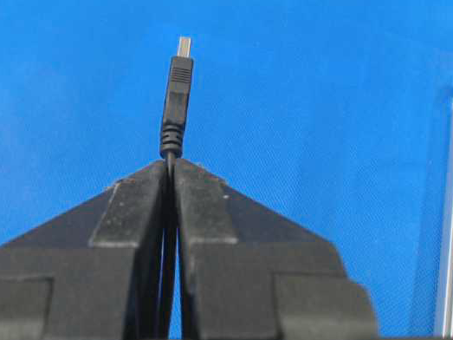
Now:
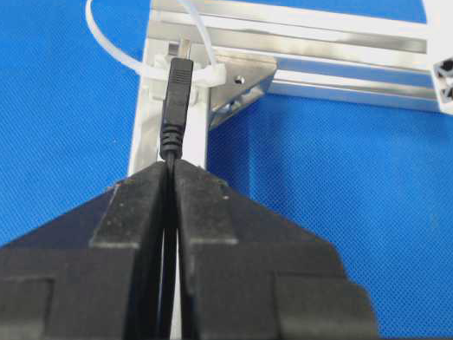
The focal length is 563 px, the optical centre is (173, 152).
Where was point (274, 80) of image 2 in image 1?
out of view
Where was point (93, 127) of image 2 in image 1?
[412, 148]
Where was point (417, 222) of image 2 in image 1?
out of view
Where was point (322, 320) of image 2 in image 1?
on the gripper
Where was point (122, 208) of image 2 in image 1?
on the gripper
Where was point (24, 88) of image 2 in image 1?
[351, 104]
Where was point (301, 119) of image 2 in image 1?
out of view
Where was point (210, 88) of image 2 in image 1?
out of view
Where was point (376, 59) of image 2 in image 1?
out of view
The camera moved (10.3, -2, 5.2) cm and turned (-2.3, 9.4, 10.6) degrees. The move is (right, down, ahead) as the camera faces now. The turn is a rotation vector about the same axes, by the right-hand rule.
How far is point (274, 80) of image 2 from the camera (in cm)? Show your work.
Same point in image 1: out of view, so can't triangulate
Estimated depth ≈ 24.7 cm
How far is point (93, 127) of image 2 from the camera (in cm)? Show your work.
Same point in image 1: (412, 148)
Lens distortion: small
With the camera's turn undone = (412, 148) rotated by (2.3, -9.4, -10.6) degrees = (304, 93)
Shift in x = 304 - 93 = 211 px
Pixels from centre = 304 - 173 = 131 px
Depth = (focal length · move right - pixels from centre · move ahead) / shift = (563 · 10.3 - 131 · 5.2) / 211 = (5798.9 - 681.2) / 211 = 5117.7 / 211 = 24.3 cm
